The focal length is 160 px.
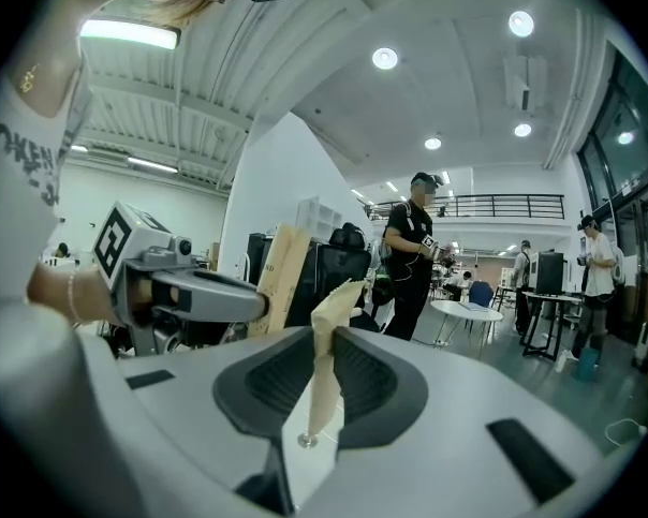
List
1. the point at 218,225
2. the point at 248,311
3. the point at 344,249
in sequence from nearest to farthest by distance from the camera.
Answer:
the point at 248,311 → the point at 344,249 → the point at 218,225

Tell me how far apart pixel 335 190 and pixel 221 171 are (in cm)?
256.7

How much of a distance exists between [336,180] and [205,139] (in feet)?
9.413

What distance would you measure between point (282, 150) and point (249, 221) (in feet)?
6.037

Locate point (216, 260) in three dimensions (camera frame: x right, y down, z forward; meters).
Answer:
(-1.601, 0.032, 2.159)

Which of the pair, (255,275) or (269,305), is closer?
(269,305)

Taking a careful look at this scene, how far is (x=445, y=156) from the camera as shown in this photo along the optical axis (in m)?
4.376

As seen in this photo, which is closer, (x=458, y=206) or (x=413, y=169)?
(x=458, y=206)

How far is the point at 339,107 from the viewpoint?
3.771 metres

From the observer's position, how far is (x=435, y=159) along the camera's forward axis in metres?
4.731

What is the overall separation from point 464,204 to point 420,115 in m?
3.369

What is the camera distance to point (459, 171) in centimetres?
467.6

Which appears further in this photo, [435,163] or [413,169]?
[413,169]

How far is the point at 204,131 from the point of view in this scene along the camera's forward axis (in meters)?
1.749

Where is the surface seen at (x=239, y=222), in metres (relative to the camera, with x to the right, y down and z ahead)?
(-0.825, -0.349, 1.456)

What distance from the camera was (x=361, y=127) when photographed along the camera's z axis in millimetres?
4417

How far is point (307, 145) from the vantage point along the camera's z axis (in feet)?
9.534

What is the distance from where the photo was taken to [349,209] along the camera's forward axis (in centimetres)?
400.0

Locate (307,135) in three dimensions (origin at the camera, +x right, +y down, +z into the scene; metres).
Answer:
(-0.374, -2.617, 2.887)

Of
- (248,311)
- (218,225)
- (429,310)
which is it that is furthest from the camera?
(218,225)

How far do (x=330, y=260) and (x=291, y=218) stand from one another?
5.245 ft

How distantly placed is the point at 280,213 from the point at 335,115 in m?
4.279

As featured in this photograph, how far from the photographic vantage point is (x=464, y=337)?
68.03 inches
